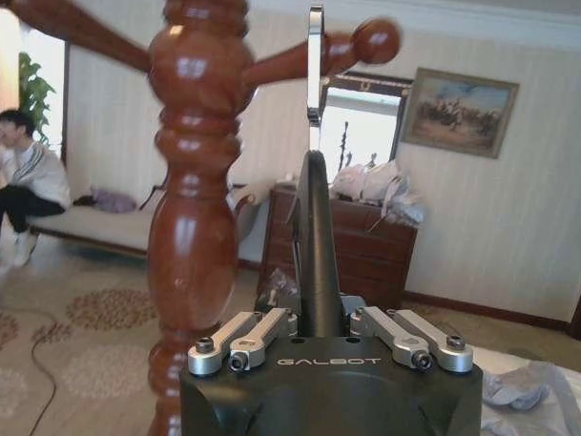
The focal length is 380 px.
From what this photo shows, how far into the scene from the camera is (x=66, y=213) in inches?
122.14

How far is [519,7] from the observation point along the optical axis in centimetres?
277.4

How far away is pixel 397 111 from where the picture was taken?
122.19 inches

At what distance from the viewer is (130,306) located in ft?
8.504

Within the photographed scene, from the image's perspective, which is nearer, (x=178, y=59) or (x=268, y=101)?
(x=178, y=59)

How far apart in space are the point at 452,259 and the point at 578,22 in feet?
6.807

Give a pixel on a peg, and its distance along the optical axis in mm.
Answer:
(372,42), 236 mm

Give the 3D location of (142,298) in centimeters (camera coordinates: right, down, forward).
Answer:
(-107.0, 58.1, 273.3)

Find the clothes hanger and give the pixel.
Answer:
(318, 242)

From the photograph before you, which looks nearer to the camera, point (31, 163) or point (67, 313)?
point (67, 313)

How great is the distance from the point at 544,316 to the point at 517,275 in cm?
45.2

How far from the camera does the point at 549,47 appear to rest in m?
2.874

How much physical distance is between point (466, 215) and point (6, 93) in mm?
4640

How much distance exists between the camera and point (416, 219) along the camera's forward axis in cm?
277.6

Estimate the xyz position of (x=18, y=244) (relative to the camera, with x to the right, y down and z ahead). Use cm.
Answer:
(-214.1, 21.0, 297.4)

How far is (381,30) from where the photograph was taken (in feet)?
0.766

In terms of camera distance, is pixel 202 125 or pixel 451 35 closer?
pixel 202 125

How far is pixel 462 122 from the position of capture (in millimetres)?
3076

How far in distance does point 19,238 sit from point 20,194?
0.372 m
